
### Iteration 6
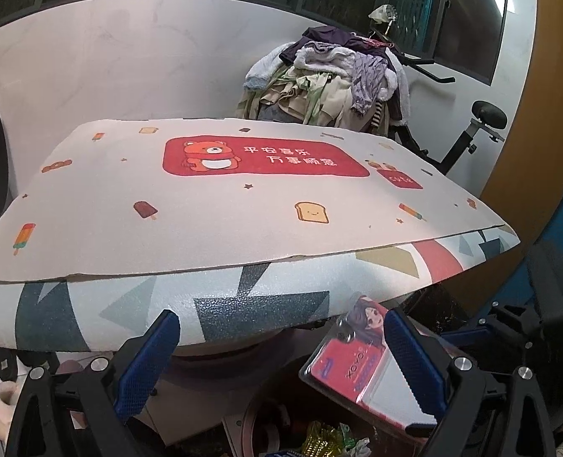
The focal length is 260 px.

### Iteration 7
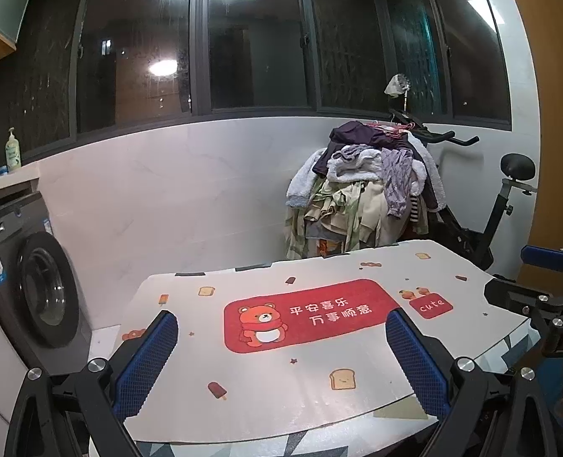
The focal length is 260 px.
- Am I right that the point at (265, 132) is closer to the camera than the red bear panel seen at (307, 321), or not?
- no
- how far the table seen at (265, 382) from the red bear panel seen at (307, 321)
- 174 mm
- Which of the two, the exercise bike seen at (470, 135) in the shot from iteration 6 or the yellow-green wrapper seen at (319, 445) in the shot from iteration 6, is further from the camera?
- the exercise bike
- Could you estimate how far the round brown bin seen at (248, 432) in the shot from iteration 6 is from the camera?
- 226 mm
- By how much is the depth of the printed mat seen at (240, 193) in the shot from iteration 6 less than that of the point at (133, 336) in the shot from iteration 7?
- 122 mm
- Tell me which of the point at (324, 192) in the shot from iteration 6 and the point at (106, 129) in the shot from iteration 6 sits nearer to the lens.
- the point at (324, 192) in the shot from iteration 6
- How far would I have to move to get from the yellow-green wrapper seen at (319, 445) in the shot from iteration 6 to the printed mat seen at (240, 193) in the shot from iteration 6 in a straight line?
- 460 mm
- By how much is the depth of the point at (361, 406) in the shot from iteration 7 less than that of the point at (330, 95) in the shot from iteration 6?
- 612 mm
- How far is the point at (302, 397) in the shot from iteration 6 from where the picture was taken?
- 395 mm
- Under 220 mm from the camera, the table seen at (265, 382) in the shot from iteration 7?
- no
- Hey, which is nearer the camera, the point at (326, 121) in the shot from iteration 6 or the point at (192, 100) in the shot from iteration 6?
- the point at (326, 121) in the shot from iteration 6
